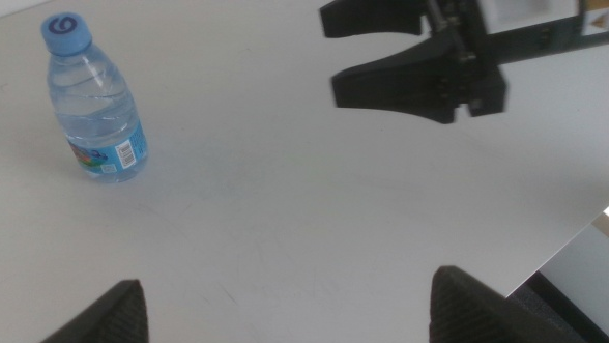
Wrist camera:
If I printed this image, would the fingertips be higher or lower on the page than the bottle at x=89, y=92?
lower
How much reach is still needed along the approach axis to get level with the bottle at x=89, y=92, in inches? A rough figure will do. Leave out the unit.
10
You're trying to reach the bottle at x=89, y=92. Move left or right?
left
